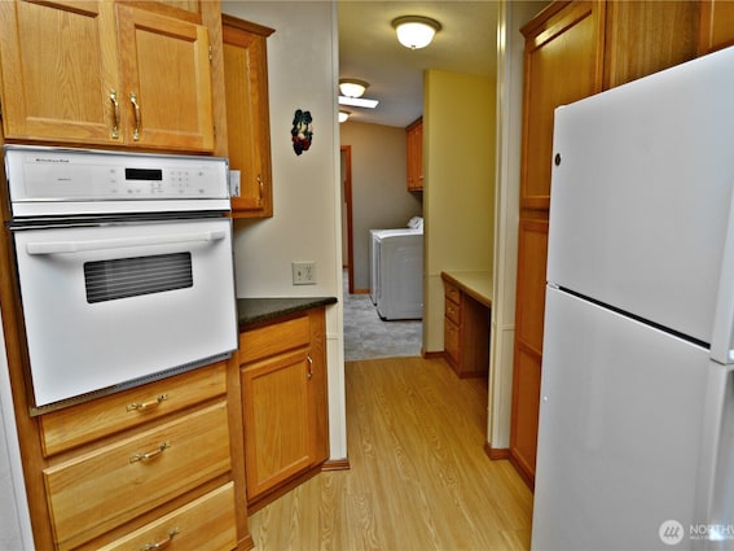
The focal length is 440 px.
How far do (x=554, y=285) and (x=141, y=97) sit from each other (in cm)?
133

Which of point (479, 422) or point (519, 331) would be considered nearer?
point (519, 331)

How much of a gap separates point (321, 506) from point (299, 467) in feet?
0.66

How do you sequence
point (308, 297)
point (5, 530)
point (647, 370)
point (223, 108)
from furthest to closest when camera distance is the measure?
point (308, 297), point (223, 108), point (5, 530), point (647, 370)

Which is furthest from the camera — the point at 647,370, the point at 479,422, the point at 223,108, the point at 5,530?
the point at 479,422

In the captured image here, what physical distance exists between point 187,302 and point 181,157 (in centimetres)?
45

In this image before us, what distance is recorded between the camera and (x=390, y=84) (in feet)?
13.3

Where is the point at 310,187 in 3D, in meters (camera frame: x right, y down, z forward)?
(-0.27, -0.42, 2.10)

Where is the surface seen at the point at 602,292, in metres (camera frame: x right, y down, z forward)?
(0.57, 0.04, 1.07)

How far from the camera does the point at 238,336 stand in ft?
5.36

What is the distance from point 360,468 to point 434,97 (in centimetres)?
279

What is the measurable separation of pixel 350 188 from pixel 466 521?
16.9 feet

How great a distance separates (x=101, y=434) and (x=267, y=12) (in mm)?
1794

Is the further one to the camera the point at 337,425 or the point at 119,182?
the point at 337,425

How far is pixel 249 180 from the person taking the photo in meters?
1.94

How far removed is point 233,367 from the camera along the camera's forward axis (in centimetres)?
160

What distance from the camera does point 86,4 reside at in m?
1.17

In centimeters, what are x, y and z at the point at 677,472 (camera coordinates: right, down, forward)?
(61, 39, 87)

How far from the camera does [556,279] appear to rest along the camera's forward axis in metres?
1.28

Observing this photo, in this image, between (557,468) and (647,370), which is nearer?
(647,370)

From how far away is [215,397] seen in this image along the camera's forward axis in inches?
61.5

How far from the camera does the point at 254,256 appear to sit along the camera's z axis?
2105mm

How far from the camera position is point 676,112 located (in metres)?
0.85
